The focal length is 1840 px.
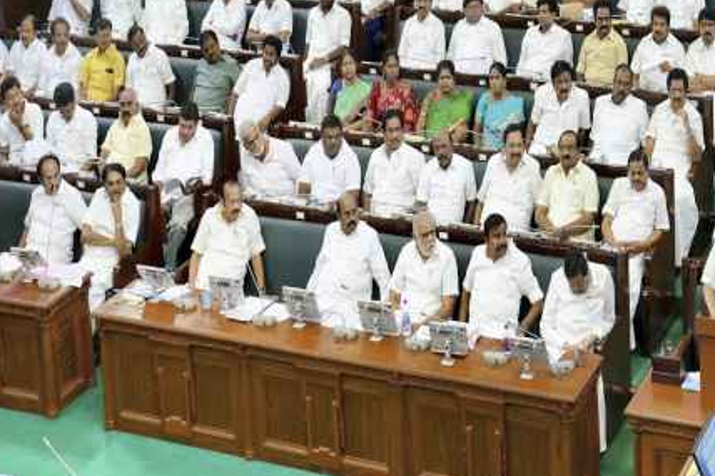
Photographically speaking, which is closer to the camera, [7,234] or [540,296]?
[540,296]

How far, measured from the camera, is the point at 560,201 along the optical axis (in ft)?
35.0

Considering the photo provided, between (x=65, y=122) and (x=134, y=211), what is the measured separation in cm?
150

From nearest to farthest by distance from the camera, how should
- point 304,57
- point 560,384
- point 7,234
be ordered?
point 560,384 < point 7,234 < point 304,57

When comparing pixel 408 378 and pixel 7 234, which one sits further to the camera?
pixel 7 234

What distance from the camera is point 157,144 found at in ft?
40.1

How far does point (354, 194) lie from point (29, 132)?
9.72ft

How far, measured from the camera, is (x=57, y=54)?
13573 millimetres

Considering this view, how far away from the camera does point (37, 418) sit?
10477mm

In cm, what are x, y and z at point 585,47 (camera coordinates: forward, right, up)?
(1289, 160, 134)

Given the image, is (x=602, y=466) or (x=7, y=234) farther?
(x=7, y=234)

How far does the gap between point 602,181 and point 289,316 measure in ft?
7.31

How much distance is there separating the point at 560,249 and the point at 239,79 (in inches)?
157

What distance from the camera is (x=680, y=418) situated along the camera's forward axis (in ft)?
27.3

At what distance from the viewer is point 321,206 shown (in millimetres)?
10833

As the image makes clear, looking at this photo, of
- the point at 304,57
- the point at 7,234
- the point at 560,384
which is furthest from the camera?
the point at 304,57

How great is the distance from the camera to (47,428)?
10354 millimetres

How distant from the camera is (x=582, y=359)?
9.05 meters

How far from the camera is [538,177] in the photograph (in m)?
10.8

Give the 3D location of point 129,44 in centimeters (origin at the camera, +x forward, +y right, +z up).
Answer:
(1353, -165, 141)

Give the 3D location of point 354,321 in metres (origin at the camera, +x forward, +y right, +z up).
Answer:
(9.74, -0.01, -0.44)

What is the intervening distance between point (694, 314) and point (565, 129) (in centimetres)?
220

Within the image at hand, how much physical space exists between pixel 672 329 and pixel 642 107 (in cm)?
160
